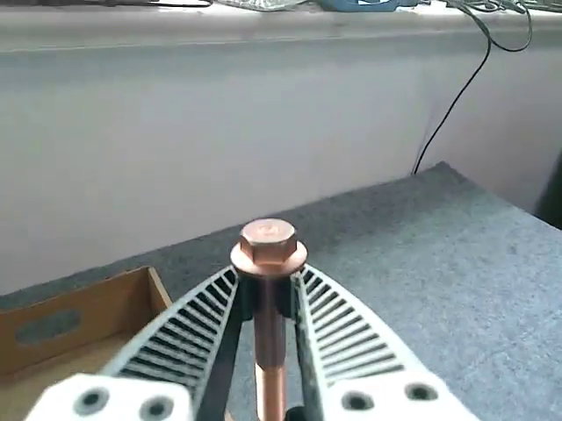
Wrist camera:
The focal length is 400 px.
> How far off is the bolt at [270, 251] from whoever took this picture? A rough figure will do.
approx. 110 mm
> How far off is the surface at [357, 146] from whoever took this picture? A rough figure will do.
approx. 592 mm
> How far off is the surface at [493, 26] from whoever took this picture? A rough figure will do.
approx. 603 mm
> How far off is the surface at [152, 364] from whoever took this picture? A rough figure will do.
approx. 81 mm
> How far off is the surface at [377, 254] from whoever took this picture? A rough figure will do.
approx. 502 mm
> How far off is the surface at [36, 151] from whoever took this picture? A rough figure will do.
approx. 369 mm
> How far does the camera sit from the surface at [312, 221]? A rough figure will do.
approx. 551 mm
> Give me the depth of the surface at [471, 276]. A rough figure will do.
approx. 485 mm
